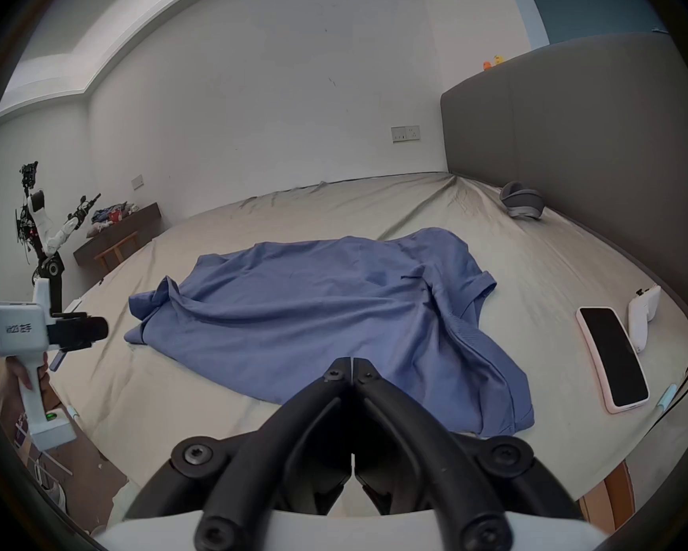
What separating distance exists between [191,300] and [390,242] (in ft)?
1.255

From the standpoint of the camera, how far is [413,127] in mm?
1132

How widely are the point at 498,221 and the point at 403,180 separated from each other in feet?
2.208

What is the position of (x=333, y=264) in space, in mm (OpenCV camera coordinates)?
(-19, -19, 379)

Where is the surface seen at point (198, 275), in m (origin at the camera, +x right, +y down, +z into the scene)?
(-0.329, 0.003, 0.443)

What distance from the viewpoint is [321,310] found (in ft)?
0.876

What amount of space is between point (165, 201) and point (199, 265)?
1.549m

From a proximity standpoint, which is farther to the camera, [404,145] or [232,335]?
[404,145]

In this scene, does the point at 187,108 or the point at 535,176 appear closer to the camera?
the point at 535,176

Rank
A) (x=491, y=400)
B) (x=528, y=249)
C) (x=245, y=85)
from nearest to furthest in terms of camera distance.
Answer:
1. (x=491, y=400)
2. (x=528, y=249)
3. (x=245, y=85)

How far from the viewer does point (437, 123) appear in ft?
3.603

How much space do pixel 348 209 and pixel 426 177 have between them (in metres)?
0.611

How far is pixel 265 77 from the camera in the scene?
97.4cm

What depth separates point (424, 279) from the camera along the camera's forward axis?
0.885ft

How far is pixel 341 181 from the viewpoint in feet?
4.372

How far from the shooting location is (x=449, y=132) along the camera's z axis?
1024 millimetres

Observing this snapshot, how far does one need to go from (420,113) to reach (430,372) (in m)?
1.451

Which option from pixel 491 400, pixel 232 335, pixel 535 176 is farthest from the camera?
pixel 535 176

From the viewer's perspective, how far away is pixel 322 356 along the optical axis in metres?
0.221

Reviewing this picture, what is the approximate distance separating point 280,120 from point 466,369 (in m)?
1.505

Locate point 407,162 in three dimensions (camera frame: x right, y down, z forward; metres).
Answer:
(0.392, -0.703, 1.250)

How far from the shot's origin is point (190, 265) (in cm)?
56.0

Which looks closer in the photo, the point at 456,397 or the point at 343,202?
the point at 456,397
